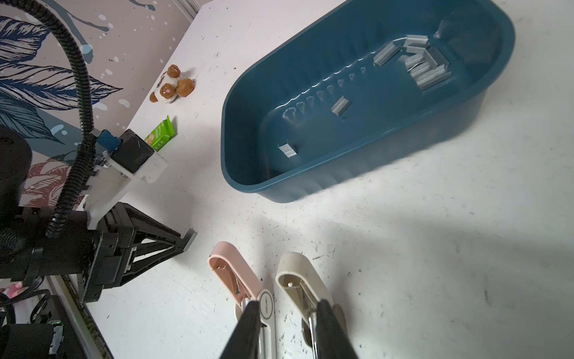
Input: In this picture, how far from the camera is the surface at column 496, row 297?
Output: 0.150 meters
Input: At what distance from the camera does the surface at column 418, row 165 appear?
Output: 0.205 meters
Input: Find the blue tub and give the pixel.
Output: column 315, row 185
